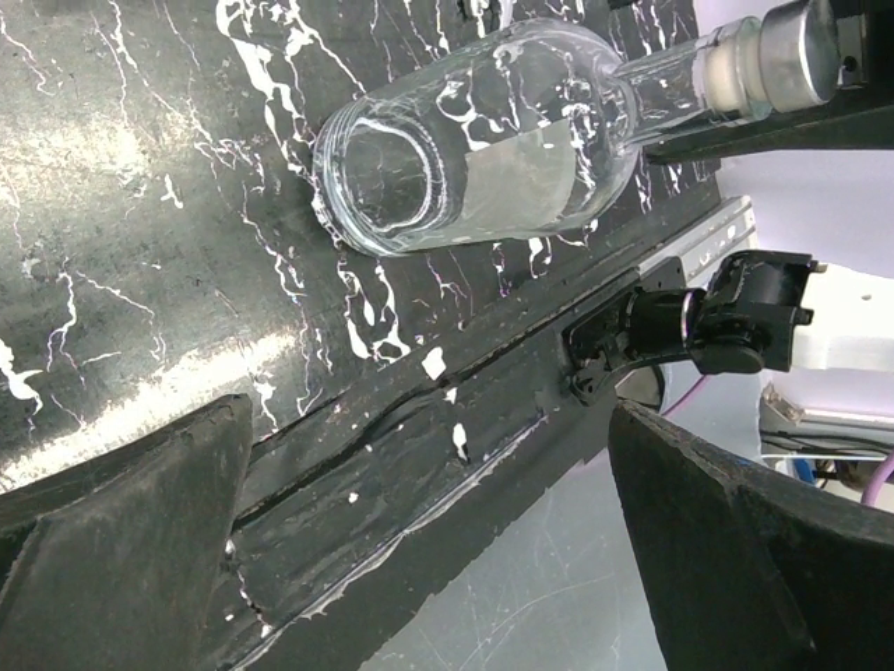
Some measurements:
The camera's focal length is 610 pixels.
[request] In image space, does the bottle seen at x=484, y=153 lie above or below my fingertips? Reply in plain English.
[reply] The bottle seen at x=484, y=153 appears above the fingertips in the image.
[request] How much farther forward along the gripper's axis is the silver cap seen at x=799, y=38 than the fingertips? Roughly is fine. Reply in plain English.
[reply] About 0.10 m, forward only.
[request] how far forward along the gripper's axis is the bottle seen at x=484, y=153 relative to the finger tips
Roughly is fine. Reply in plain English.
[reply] The bottle seen at x=484, y=153 is 0.14 m ahead.
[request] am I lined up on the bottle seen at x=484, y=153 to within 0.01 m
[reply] No.
